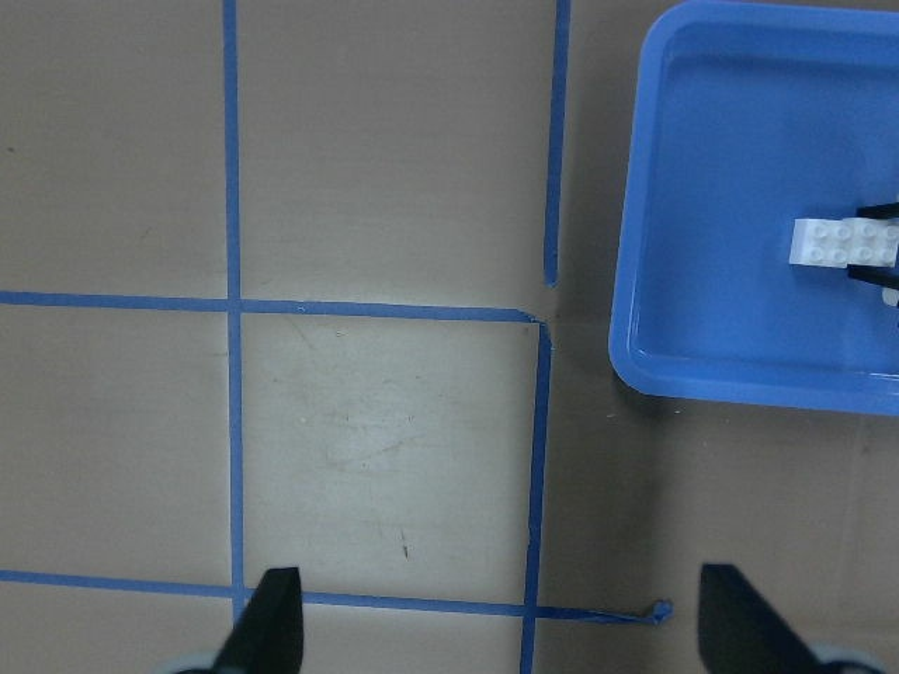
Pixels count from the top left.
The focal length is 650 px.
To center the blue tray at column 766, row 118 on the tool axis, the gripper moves 20.8 cm right and 17.9 cm up.
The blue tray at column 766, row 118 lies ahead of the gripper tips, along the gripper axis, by 32.7 cm.
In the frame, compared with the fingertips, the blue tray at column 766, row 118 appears higher.
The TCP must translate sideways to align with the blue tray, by 20.8 cm right.
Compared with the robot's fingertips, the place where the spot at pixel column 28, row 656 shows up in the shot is lower.
